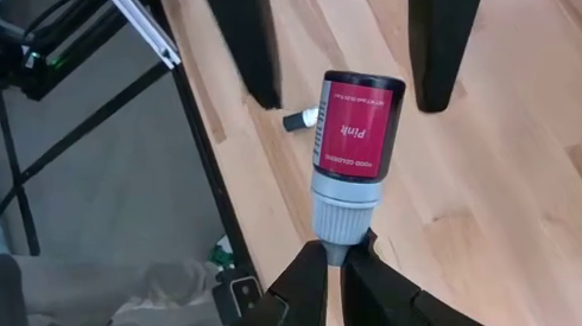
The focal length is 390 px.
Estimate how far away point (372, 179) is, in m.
0.085
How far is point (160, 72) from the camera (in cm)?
165.2
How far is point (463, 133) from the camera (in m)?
0.351
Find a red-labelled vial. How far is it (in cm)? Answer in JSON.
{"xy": [361, 97], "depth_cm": 8.0}
